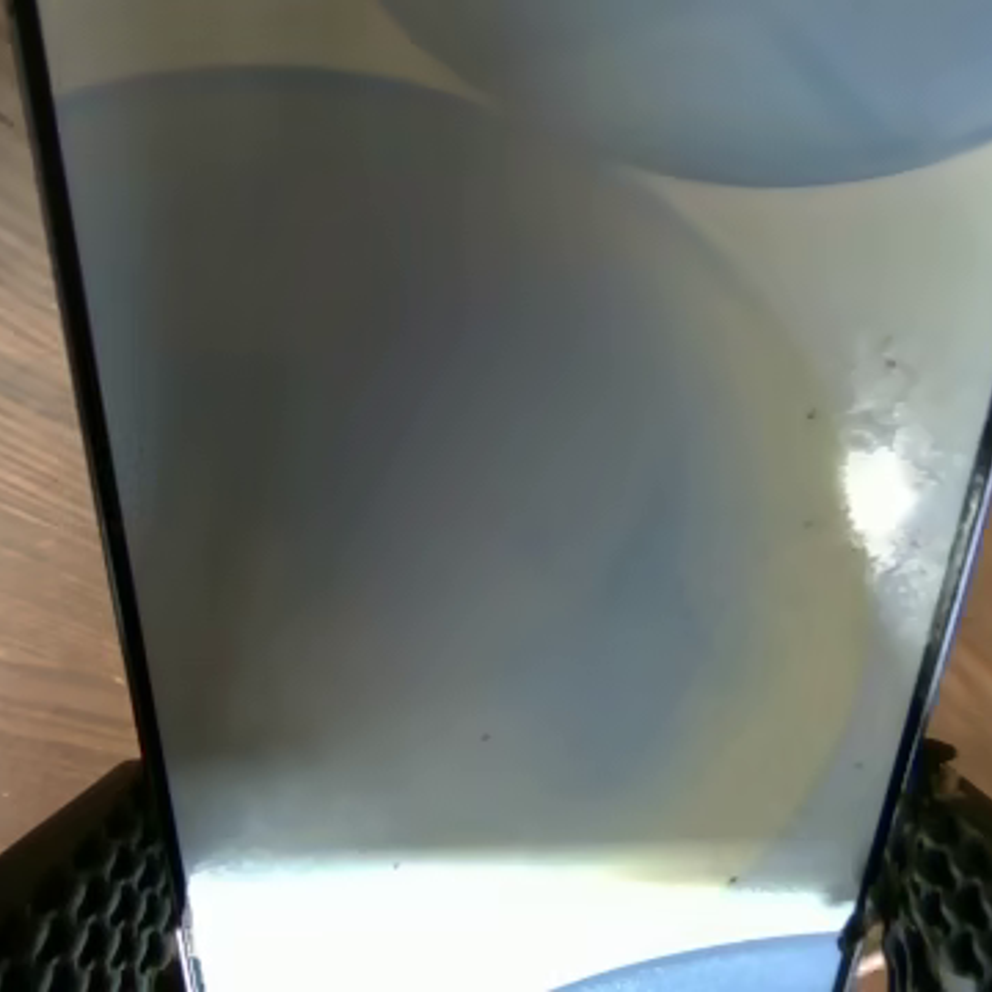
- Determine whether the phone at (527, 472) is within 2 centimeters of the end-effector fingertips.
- no
